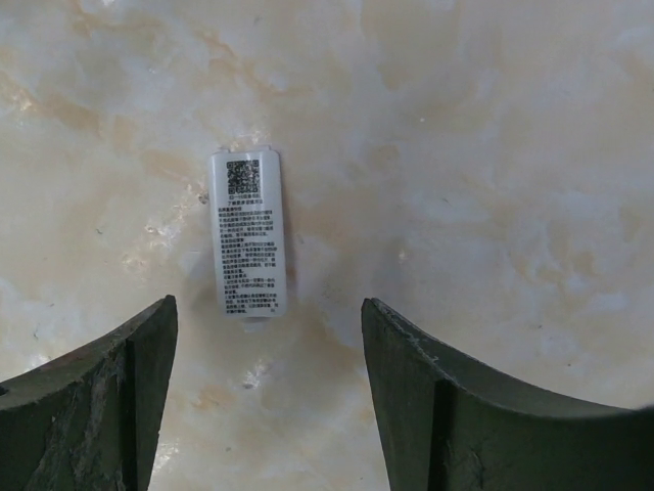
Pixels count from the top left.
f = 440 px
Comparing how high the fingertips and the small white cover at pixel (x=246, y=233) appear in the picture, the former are lower.
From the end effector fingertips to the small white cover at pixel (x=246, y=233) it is 27 mm.
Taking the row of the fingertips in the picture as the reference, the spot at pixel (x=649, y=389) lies below it.
